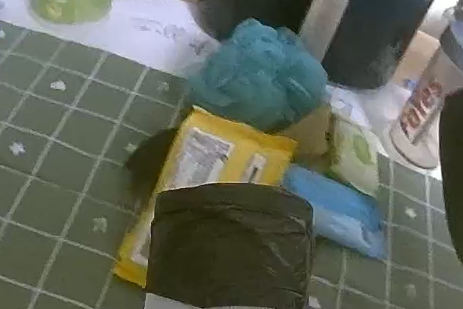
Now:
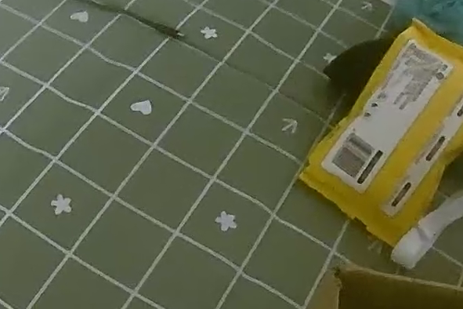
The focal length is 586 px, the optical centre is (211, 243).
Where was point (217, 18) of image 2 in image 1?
[22, 132]
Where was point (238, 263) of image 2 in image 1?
out of view
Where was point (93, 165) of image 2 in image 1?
out of view
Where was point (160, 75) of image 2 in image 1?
out of view
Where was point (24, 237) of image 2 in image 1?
out of view
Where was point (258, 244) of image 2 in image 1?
out of view
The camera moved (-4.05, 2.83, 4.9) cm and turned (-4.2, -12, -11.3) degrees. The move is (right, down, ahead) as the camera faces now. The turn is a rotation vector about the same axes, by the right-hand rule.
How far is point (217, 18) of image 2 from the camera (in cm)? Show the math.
Same point in image 1: (22, 132)
Lens distortion: too large to triangulate
Depth by eye ≈ 45.2 cm
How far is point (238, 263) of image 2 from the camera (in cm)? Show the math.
Same point in image 1: out of view, so can't triangulate
Depth by eye ≈ 35.9 cm
